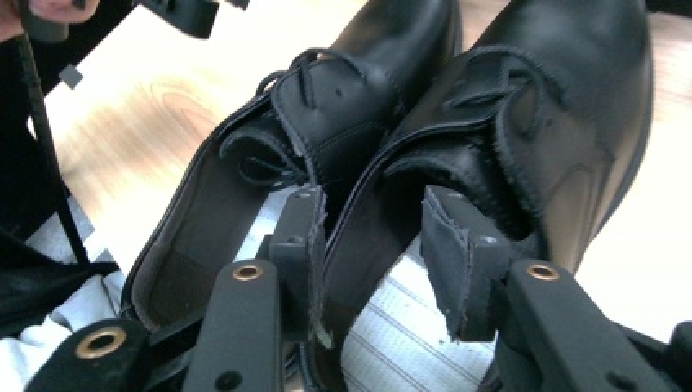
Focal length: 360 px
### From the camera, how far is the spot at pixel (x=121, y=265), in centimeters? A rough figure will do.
28

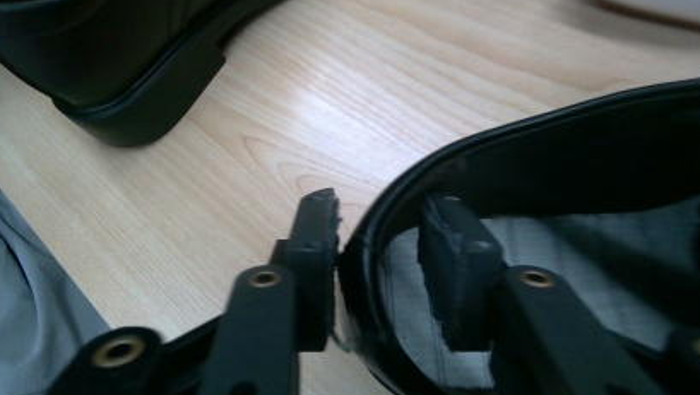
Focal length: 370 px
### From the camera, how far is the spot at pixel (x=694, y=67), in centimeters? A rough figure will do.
17

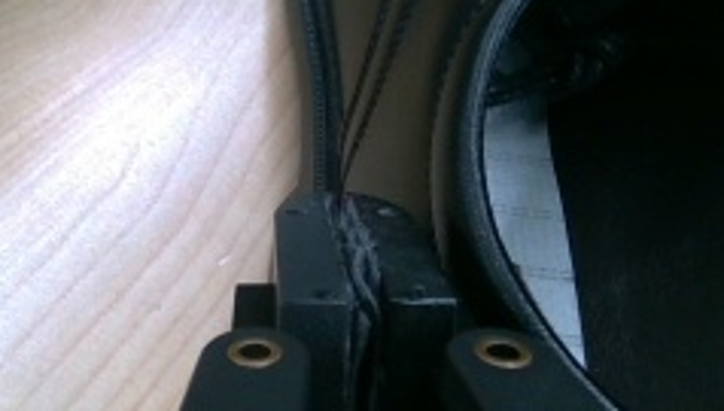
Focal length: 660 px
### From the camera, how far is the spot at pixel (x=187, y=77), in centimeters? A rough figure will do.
17

